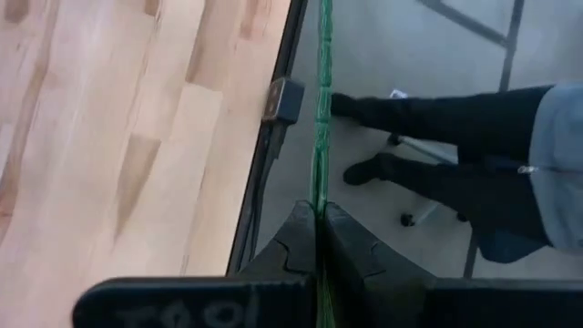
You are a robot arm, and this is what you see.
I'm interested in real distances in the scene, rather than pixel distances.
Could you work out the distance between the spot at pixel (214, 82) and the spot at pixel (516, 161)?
0.717m

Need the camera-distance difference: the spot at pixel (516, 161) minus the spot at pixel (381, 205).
-0.750m

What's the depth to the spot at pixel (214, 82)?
0.338m

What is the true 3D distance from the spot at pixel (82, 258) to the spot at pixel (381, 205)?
1.315m

